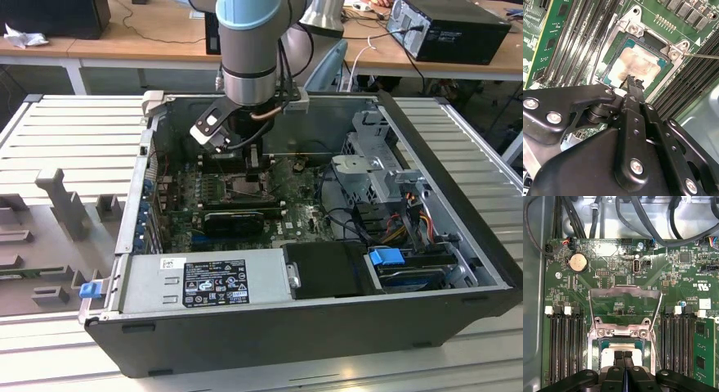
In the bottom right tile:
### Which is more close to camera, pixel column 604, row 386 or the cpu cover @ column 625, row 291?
pixel column 604, row 386

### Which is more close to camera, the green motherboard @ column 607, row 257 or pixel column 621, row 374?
pixel column 621, row 374

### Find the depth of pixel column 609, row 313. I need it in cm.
about 18.4 cm

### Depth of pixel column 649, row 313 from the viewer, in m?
about 0.185 m

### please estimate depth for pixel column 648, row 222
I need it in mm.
about 146 mm

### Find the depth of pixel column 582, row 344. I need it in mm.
about 179 mm

